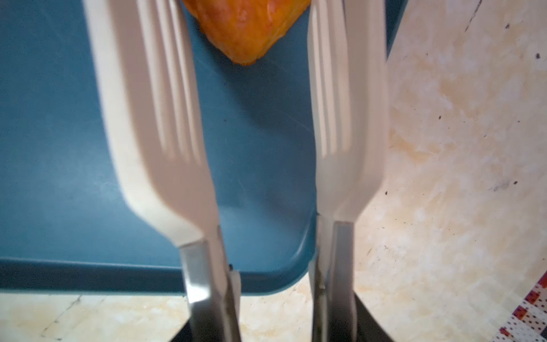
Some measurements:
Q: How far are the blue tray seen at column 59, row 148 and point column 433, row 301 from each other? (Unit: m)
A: 0.351 m
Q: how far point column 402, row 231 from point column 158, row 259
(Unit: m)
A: 0.200 m
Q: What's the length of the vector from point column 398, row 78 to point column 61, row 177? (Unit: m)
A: 0.209 m
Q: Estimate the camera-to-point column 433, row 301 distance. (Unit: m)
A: 0.222 m
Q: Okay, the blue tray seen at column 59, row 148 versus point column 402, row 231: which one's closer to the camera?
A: the blue tray seen at column 59, row 148
